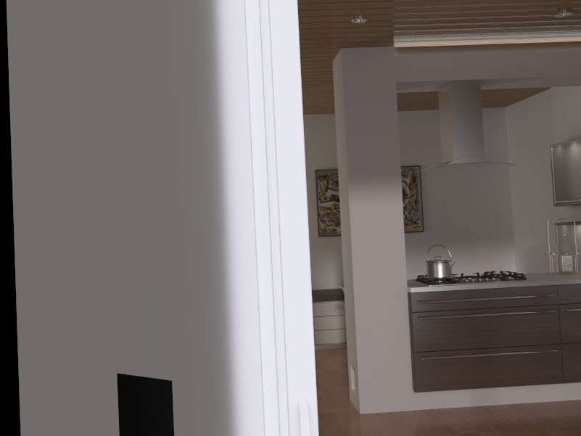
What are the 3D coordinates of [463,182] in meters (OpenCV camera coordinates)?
(2.09, -0.43, 7.90)

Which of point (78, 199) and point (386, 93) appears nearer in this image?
point (78, 199)

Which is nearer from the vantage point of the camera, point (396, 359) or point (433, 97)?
point (396, 359)

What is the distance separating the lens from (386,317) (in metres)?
4.80

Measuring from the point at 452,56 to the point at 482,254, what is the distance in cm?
364

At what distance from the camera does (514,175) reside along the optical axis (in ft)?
25.7

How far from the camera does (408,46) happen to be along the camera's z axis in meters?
4.84

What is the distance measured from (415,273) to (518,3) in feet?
14.2

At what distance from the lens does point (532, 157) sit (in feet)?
24.2

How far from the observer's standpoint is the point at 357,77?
480 centimetres

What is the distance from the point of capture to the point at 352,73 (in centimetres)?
479

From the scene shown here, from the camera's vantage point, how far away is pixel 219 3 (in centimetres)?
126

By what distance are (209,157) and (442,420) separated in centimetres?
384

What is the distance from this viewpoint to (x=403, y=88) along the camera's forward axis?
509 centimetres

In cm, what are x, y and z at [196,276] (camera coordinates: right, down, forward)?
(-18, 11, 125)

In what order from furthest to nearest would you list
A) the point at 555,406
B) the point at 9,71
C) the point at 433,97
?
the point at 433,97, the point at 555,406, the point at 9,71

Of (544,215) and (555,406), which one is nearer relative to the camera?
(555,406)

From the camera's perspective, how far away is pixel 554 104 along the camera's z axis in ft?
21.4

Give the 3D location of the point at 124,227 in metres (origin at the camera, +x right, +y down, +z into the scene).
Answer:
(-0.32, 0.02, 1.24)

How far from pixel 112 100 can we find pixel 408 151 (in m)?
6.86

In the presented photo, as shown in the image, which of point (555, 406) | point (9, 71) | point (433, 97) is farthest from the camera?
point (433, 97)

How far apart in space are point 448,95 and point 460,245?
3.31 m

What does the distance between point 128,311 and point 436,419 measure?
3.80m
